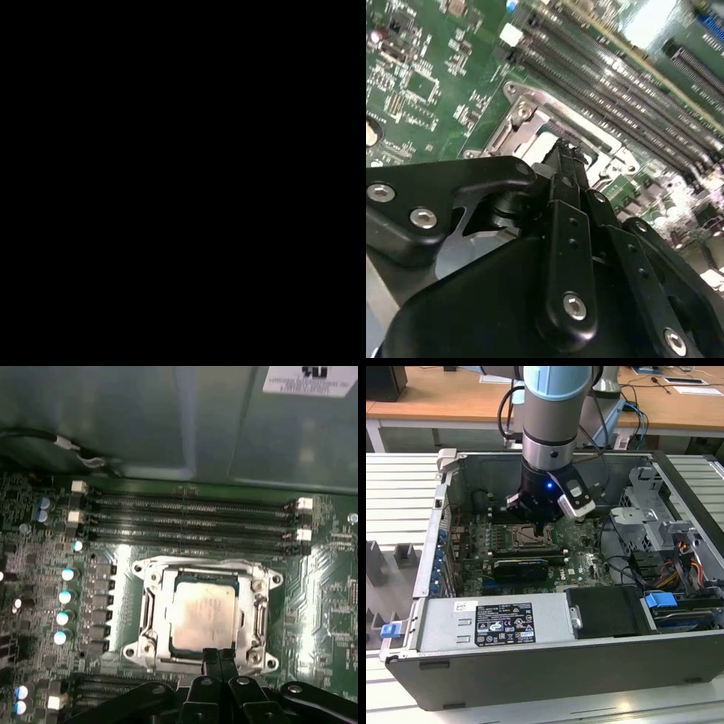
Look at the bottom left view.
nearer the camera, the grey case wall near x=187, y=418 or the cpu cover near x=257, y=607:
the grey case wall
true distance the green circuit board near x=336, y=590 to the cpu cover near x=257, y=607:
2 in
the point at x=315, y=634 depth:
8 in
